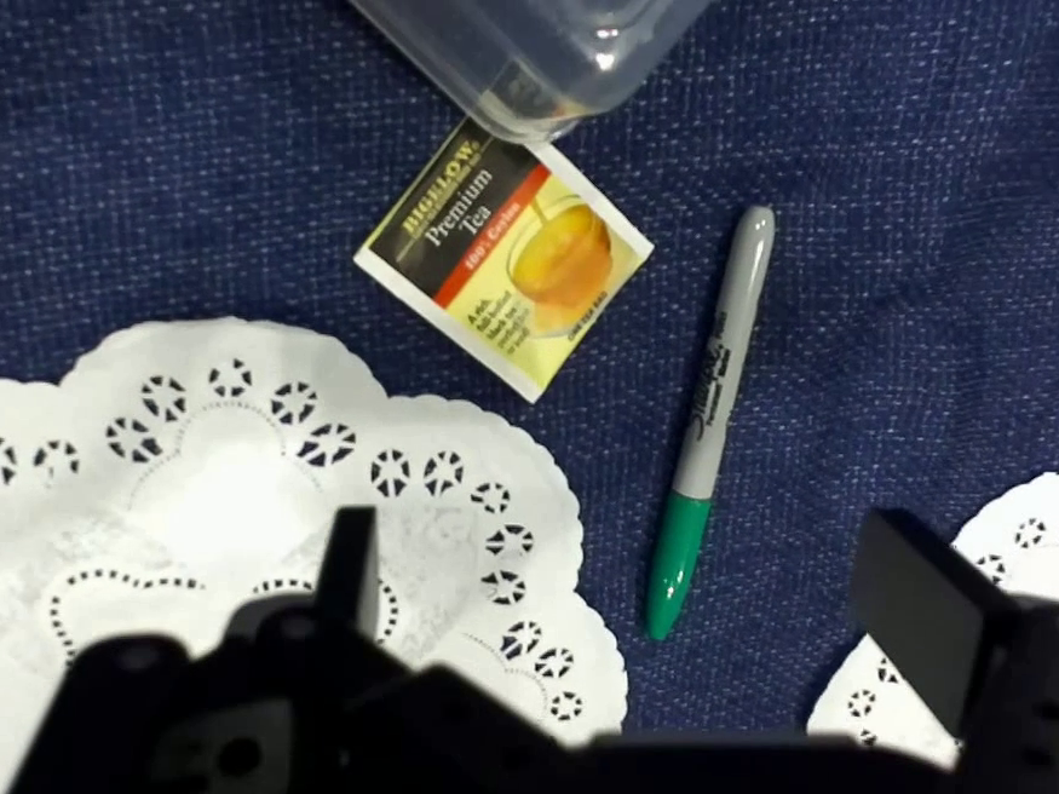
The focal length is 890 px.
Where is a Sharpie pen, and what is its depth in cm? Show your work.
Position in the image: (714, 407)
Edges: (654, 639), (764, 205)
Apparent size = √((764 - 654)² + (639 - 205)²) = 448 px
Physical size ≈ 13.2 cm
Depth = focal length × physical size / apparent size = 890 × 13.2 / 448 = 26.2 cm
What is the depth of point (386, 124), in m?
0.22
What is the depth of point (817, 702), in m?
0.30
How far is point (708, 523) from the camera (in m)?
0.28
